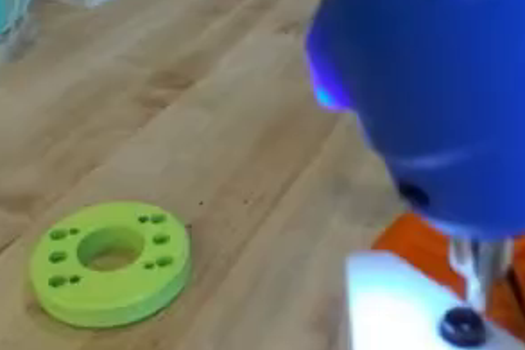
Operator: i wonder if the lime-green disc @ (110, 264) is wider than 5 centimeters
Robot: yes
